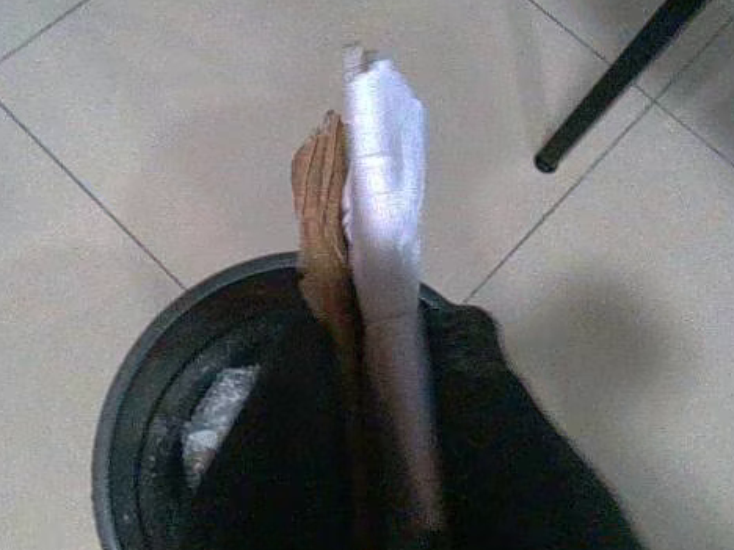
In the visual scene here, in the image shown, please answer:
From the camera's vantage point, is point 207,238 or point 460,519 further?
point 207,238

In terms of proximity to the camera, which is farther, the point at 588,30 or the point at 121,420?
the point at 588,30

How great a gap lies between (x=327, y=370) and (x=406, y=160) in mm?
34

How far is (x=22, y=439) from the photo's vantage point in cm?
55.3

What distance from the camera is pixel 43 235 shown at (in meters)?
0.61

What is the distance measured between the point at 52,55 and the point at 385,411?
2.397 ft

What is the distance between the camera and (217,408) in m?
0.50

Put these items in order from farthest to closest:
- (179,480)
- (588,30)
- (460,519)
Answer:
(588,30) → (179,480) → (460,519)

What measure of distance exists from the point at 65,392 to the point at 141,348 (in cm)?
27.9

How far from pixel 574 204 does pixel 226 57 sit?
409 millimetres

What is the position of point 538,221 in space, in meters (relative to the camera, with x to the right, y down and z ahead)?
(0.177, -0.055, 0.677)

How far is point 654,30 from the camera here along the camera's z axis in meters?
0.51

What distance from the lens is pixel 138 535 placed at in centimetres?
36.2

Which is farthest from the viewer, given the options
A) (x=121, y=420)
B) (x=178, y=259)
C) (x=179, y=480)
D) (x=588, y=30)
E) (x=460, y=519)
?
(x=588, y=30)

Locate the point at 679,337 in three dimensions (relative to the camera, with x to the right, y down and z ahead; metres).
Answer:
(0.312, 0.063, 0.658)

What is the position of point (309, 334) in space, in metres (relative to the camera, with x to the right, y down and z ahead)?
(-0.008, 0.008, 0.083)

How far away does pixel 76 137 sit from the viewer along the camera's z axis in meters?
0.65

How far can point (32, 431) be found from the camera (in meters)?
0.56

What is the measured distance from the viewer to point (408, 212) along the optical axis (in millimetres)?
90

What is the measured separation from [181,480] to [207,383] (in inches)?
3.15

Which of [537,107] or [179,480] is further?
[537,107]

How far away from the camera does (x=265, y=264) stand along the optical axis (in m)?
0.36

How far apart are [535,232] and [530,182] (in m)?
0.06
